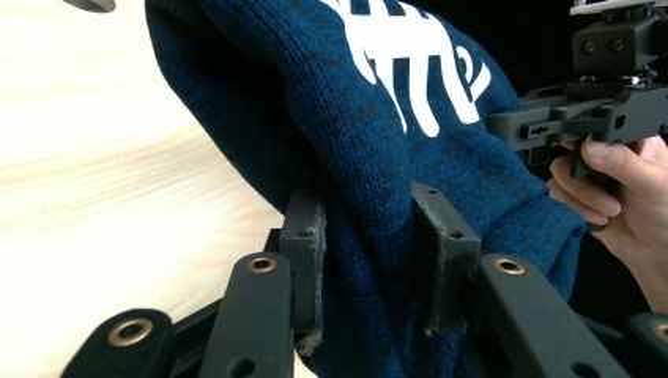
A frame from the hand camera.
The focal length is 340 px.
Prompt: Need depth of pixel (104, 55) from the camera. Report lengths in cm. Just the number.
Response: 28.4

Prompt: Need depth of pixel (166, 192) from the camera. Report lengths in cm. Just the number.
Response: 24.2

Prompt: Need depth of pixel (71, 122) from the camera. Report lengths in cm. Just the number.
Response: 23.4

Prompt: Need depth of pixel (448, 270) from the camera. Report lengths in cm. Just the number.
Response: 7.4

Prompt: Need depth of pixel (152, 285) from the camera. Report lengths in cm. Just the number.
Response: 20.2

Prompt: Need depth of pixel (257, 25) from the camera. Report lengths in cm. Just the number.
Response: 7.3

